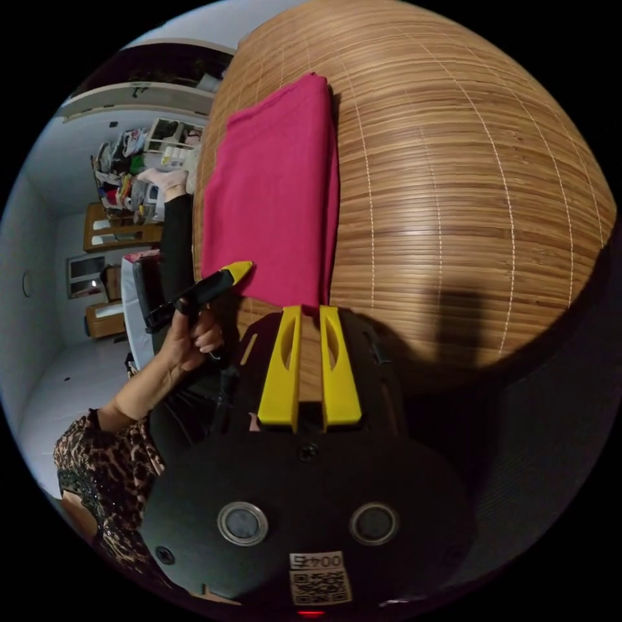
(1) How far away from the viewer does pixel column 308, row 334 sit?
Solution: 9.7 inches.
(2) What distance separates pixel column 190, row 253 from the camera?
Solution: 20.4 inches.
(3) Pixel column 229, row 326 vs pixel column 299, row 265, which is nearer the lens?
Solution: Pixel column 299, row 265.
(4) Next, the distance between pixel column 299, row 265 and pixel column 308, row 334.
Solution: 3.7 inches.
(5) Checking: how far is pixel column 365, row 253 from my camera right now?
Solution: 7.1 inches.
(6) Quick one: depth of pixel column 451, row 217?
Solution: 4.7 inches.
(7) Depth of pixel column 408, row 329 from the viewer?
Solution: 6.7 inches.
